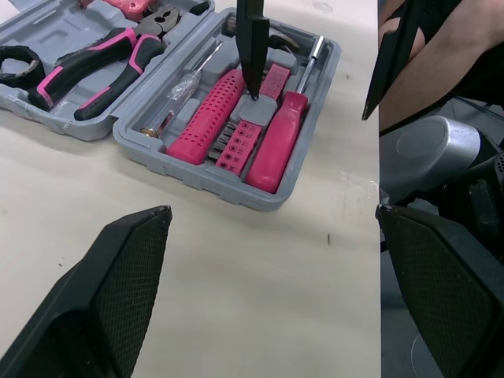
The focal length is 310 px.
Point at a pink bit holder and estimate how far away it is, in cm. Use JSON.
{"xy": [236, 141], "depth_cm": 19.5}
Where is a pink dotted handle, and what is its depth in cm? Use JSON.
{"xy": [205, 118], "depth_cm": 20.1}
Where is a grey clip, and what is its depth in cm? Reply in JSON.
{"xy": [256, 110], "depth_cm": 21.0}
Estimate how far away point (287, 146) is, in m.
0.196
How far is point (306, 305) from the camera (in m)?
0.152
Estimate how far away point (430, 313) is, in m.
0.073
